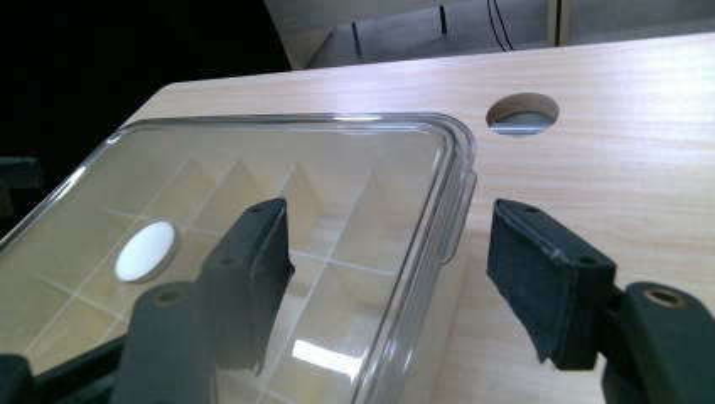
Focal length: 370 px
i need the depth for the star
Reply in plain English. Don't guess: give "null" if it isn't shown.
null

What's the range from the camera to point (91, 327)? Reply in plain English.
0.231 meters, roughly.

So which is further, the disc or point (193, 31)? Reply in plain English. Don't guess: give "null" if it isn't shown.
Point (193, 31).

